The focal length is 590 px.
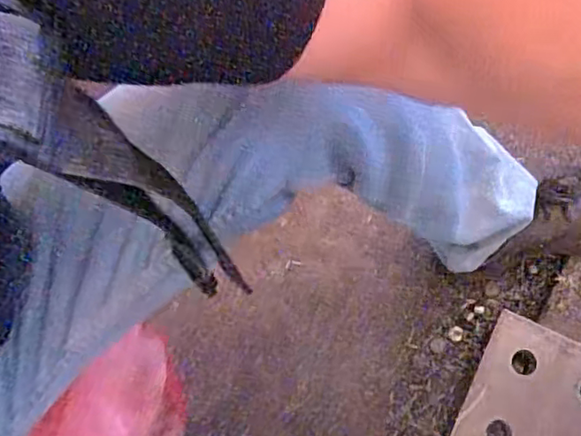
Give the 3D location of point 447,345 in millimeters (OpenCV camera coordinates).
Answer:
(189, 154, 696)

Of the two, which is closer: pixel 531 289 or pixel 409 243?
pixel 531 289

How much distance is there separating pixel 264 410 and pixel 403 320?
0.632ft

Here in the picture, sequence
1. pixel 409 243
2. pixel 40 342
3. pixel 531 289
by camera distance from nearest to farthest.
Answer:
pixel 40 342 < pixel 531 289 < pixel 409 243

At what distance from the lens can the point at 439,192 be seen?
464mm

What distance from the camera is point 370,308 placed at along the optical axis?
2.432 feet

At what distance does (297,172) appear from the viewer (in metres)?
0.37

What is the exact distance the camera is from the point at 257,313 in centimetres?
76.3

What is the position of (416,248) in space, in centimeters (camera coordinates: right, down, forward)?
(16.3, 4.1, 75.0)

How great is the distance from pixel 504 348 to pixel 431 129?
0.31 metres

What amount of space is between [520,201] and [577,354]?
0.599 feet

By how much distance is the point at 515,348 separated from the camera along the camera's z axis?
594 millimetres

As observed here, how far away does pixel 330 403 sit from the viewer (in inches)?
28.09

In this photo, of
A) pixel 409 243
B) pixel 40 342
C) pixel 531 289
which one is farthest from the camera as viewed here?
pixel 409 243

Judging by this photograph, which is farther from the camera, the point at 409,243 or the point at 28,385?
the point at 409,243

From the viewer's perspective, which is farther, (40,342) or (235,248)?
(235,248)

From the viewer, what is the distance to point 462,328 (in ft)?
2.28

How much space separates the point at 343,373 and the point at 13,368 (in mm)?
369

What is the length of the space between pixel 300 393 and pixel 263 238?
198 mm

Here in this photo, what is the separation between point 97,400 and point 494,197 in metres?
0.41

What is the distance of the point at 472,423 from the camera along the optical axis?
57.9cm

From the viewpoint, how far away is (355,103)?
13.43 inches

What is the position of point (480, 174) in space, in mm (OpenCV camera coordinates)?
(164, -37, 488)
